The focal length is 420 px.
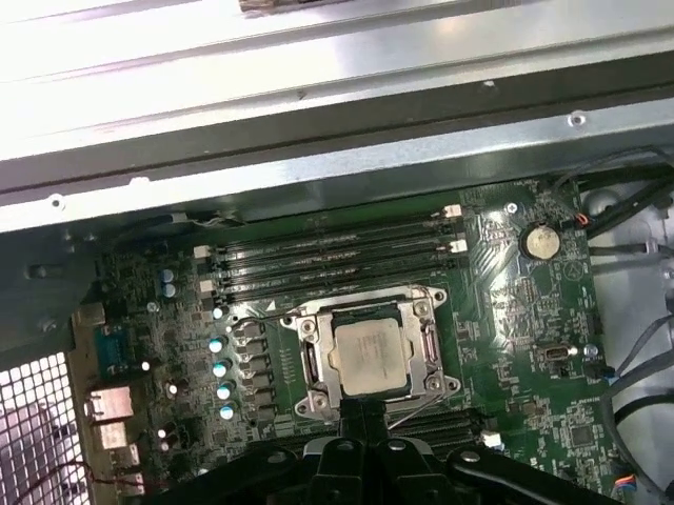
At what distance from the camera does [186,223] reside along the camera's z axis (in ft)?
0.768

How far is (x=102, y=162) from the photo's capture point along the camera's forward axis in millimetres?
108

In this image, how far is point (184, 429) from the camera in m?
0.257

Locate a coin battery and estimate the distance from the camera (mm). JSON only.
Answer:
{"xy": [540, 241], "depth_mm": 250}

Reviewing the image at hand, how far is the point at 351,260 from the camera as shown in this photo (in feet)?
0.837

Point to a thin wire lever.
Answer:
(416, 412)

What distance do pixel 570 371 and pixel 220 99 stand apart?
28.8 centimetres

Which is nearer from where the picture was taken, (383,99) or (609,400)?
(383,99)

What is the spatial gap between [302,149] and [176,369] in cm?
20.1

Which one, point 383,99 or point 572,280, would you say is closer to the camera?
point 383,99

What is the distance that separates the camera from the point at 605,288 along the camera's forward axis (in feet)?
0.883

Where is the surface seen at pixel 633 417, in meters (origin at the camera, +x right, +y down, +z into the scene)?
(0.194, 0.104, 0.269)

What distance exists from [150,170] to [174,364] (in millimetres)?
182

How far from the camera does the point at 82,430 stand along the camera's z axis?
0.738ft

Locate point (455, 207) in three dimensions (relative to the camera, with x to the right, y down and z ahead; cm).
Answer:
(6.9, -2.8, 23.9)

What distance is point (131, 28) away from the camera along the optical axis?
0.283 meters

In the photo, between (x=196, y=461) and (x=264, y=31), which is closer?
(x=196, y=461)

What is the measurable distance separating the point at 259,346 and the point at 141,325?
76mm

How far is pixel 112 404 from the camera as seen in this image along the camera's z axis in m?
0.231
